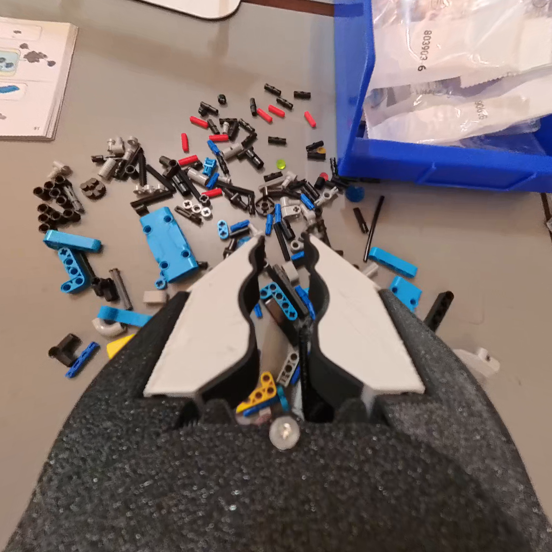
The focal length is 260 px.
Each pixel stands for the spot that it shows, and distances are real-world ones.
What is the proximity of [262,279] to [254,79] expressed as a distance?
0.195 meters

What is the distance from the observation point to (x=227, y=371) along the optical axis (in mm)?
69

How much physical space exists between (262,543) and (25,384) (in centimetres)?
20.7

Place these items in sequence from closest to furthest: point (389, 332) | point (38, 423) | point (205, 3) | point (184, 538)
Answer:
point (184, 538), point (389, 332), point (38, 423), point (205, 3)

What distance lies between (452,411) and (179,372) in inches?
2.56

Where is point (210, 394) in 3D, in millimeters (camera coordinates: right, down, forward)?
(-16, 28, 66)

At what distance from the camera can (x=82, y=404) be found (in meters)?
0.064

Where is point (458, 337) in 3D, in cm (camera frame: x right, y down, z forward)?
(14.1, 4.7, 19.7)

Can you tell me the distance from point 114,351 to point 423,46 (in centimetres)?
29.4

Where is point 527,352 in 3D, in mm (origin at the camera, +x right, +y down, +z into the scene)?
(195, 59, 197)

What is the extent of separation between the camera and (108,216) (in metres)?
0.204

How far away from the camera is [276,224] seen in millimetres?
205

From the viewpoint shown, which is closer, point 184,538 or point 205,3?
point 184,538

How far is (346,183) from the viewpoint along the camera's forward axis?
0.218 m

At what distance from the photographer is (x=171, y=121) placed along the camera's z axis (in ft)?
0.743

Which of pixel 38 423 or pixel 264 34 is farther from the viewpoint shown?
pixel 264 34

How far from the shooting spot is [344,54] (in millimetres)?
200

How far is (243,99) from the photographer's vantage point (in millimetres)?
237

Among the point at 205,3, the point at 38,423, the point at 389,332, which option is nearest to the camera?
the point at 389,332

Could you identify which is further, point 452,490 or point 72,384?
point 72,384

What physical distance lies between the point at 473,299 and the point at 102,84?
36.5cm

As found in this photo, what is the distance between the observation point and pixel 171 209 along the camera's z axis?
0.209 m

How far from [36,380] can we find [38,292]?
0.187 ft
